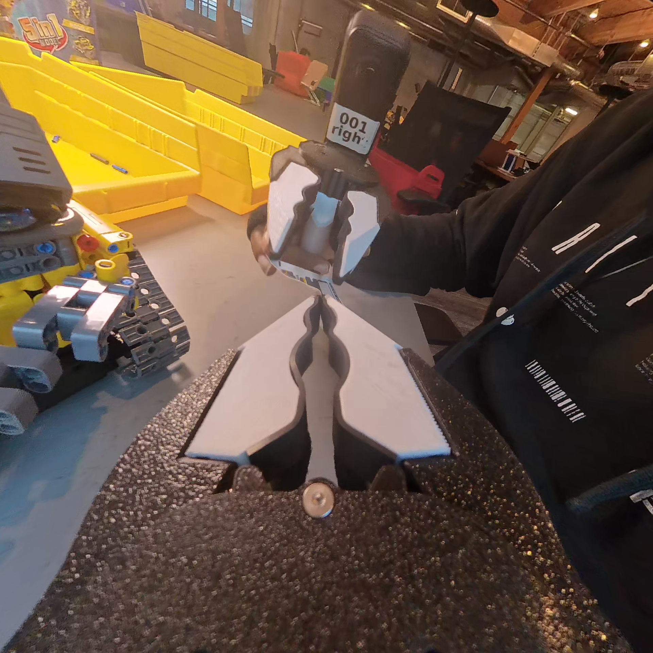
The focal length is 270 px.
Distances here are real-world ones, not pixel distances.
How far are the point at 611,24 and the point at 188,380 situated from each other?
744.2 cm

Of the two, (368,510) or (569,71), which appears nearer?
(368,510)

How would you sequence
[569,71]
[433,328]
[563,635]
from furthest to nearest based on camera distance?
1. [569,71]
2. [433,328]
3. [563,635]

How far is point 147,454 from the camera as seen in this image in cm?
6.3

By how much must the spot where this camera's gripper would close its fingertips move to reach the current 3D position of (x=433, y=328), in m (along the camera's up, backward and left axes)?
(-0.018, -0.340, -0.193)

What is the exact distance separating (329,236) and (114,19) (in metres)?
0.976

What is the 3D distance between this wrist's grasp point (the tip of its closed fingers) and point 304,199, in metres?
0.083

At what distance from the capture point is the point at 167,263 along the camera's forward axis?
0.299 metres

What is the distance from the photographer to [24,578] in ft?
0.395

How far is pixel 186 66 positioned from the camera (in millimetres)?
754

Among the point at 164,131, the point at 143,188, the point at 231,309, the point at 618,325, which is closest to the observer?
the point at 618,325

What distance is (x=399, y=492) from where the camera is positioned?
2.23 inches

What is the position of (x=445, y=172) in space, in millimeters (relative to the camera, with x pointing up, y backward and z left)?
(647, -1155, -501)

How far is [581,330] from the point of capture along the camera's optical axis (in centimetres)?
20.1

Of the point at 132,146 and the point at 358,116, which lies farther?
the point at 132,146

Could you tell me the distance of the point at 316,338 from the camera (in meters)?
0.289

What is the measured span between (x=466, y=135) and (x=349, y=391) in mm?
1410

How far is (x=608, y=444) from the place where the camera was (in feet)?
0.556

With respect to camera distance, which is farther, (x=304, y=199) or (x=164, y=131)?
(x=164, y=131)

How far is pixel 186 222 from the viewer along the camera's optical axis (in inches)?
14.65

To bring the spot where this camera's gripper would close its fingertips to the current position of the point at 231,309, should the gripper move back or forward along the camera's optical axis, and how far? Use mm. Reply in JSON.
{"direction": "forward", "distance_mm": 128}

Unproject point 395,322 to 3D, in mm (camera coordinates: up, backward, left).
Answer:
(5, -359, -91)

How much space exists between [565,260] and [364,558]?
0.948ft

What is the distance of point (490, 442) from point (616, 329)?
0.195 m

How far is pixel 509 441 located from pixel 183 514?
23.3cm

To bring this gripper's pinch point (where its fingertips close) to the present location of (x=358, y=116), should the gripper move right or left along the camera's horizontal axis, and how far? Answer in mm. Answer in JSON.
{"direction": "right", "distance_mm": 26}

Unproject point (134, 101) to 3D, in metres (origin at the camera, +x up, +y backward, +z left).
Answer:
(0.292, -0.354, 0.249)
